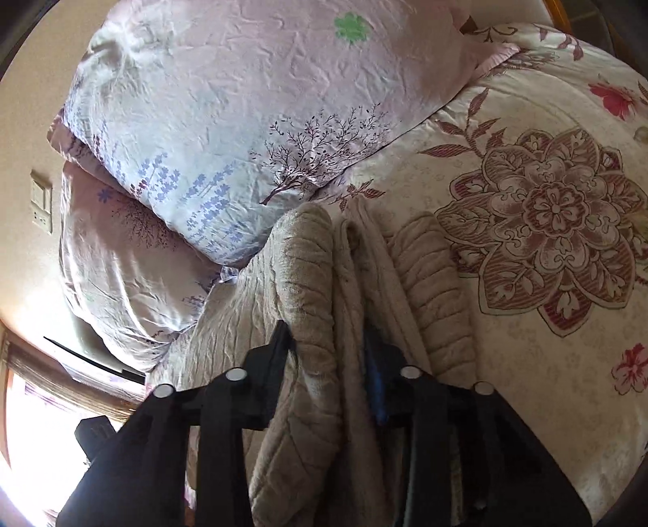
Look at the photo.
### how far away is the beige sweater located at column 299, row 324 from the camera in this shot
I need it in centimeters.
11.0 cm

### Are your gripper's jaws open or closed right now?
The two black jaws are apart, so the gripper is open.

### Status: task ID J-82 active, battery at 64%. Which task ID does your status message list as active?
The active task ID is J-82.

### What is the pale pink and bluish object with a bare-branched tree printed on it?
It is a pillow.

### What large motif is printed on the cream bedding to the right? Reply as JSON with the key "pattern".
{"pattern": "flower"}

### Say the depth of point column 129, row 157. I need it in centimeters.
18.1 cm

